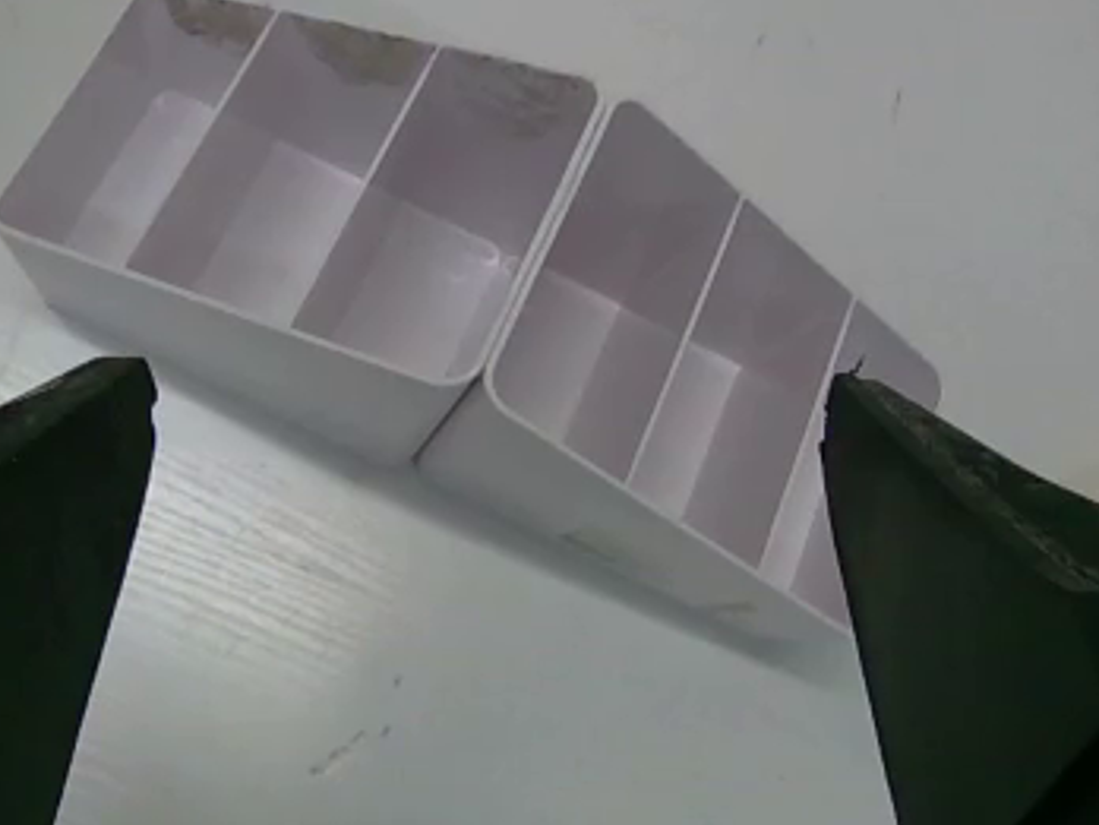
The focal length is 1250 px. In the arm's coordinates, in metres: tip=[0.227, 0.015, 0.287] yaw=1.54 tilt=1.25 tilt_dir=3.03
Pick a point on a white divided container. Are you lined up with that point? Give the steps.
White divided container: at (295, 203)
Going straight down, the gripper lands at: (308, 604)
Error right in the picture: about -0.015 m
Error up in the picture: about 0.136 m
Picture right, in the arm's axes = (cos(yaw), sin(yaw)) = (cos(1.54), sin(1.54)) = (0.031, 1.000)
Picture up, in the arm's axes = (-sin(yaw), cos(yaw)) = (-1.000, 0.031)
Move = error right * picture right + error up * picture up = -0.015 * (0.031, 1.000) + 0.136 * (-1.000, 0.031) = (-0.136, -0.011) m
New position = tip + move = (0.227, 0.015) + (-0.136, -0.011) = (0.091, 0.004) m
Length of the move = sqrt((-0.136)^2 + (-0.011)^2) = 0.136 m
Lined up (within 0.02 m)? 0.136 >= 0.02, so no
